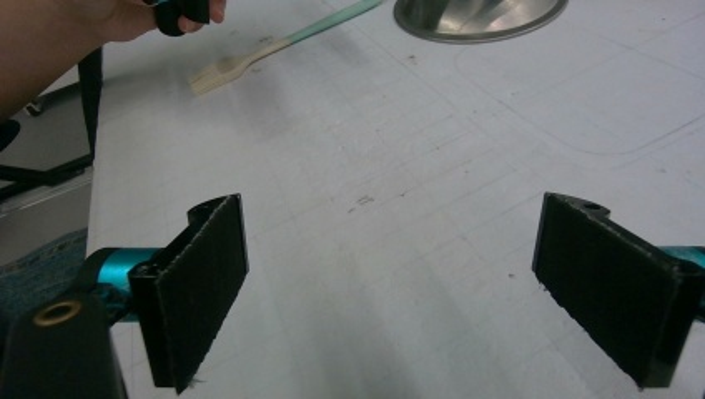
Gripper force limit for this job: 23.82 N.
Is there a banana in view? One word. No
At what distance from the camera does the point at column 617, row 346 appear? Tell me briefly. It's about 7.1 centimeters away.
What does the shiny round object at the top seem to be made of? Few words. Shiny metal
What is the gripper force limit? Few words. 23.82 N
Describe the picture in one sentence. Two black gripper jaws are open over a whitish, marked tabletop, with a beige utensil with a pale teal handle, part of a shiny round object and a person's hand near the top.
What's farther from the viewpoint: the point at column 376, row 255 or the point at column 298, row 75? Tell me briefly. It would be the point at column 298, row 75.
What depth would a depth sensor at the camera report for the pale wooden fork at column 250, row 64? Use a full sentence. The pale wooden fork at column 250, row 64 sits about 33.1 centimeters away.
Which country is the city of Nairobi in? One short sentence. Nairobi is in Kenya.
